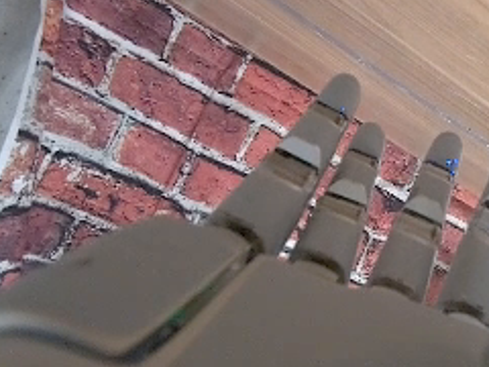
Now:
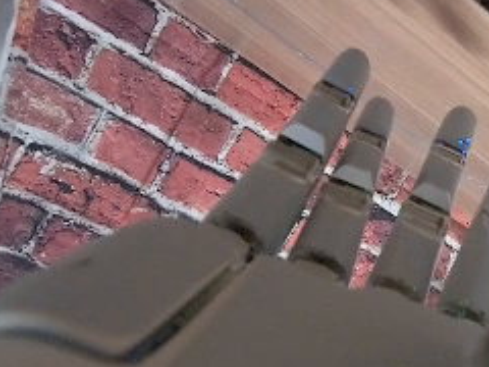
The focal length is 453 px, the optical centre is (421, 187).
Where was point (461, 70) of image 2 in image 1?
[484, 2]
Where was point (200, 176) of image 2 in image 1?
[220, 175]
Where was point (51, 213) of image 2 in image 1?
[78, 219]
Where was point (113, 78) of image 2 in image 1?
[133, 84]
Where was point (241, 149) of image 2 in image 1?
[259, 147]
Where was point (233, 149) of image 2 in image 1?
[251, 147]
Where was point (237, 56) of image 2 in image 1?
[251, 56]
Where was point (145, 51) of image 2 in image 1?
[163, 57]
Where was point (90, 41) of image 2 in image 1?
[110, 50]
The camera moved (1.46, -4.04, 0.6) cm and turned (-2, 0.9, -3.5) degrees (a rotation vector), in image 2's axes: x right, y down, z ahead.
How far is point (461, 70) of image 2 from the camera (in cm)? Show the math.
Match in image 1: (484, 2)
Lens distortion: small, but non-square pixels can throw off triangulation
Estimated depth: about 22.3 cm
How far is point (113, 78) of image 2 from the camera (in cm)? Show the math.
Match in image 1: (133, 84)
Lens distortion: small, but non-square pixels can throw off triangulation
Estimated depth: about 57.7 cm
